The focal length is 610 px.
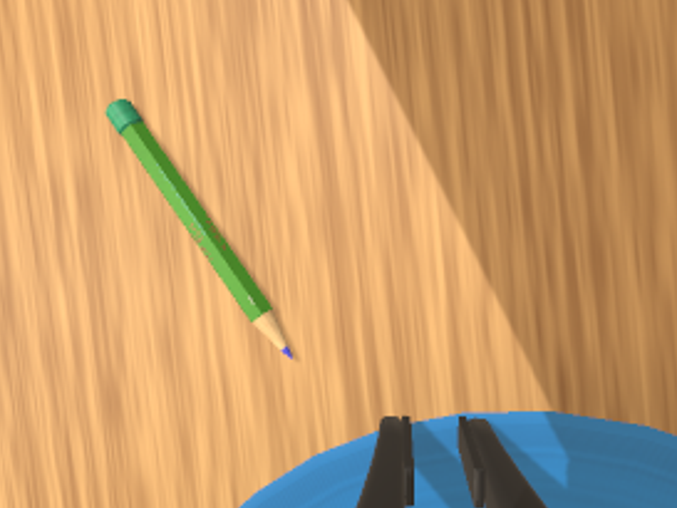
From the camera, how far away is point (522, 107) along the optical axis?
6.07 inches

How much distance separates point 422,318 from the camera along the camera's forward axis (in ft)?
0.552

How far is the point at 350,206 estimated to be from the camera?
6.75 inches

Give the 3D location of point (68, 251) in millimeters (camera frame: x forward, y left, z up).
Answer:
(201, 84, 1)

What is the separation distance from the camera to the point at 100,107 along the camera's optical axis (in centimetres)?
19.3

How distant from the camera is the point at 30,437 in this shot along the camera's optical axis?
213 mm

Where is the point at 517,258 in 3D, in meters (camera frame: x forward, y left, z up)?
(0.159, -0.048, -0.001)

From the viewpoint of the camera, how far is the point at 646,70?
0.144 metres

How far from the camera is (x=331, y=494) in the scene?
6.36 inches

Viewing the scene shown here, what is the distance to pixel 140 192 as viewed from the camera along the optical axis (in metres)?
0.191
